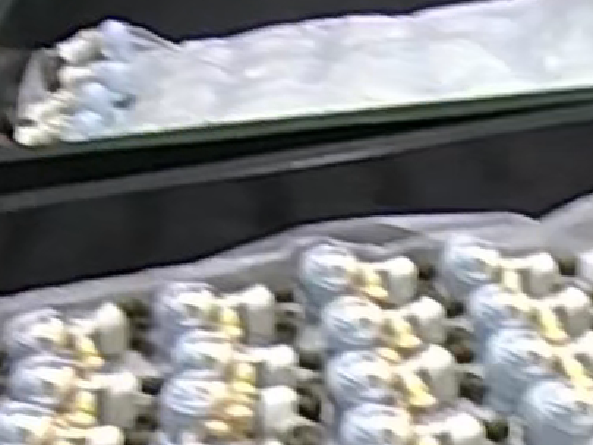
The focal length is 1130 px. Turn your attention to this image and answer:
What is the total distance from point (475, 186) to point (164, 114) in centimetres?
22.9

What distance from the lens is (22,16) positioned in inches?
31.00

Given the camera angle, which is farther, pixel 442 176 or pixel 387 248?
pixel 442 176

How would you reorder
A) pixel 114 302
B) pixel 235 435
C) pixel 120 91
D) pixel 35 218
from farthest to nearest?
1. pixel 120 91
2. pixel 35 218
3. pixel 114 302
4. pixel 235 435

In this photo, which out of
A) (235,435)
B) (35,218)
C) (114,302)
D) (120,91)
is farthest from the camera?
(120,91)

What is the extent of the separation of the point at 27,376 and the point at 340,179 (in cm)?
20.6

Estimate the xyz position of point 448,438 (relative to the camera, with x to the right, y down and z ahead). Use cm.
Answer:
(5.6, 7.9, 41.5)

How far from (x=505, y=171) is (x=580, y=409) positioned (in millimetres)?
212

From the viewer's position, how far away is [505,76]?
736 millimetres

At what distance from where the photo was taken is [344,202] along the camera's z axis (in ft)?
1.971

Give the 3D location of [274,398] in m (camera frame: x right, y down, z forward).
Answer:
(-0.008, 0.068, 0.441)

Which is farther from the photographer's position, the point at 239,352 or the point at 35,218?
the point at 35,218

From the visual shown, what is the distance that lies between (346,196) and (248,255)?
0.304ft

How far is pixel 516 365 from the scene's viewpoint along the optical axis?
0.446 m

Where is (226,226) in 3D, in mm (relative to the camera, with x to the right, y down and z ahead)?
(-36, 2, 589)

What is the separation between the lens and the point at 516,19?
2.608 feet

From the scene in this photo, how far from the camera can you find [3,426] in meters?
0.438

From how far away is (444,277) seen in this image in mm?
518

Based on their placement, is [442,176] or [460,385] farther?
[442,176]

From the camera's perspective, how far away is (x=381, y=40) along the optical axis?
0.789 m

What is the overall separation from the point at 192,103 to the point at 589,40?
0.881 feet

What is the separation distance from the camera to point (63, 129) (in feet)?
2.250

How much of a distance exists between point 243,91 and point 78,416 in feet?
1.091
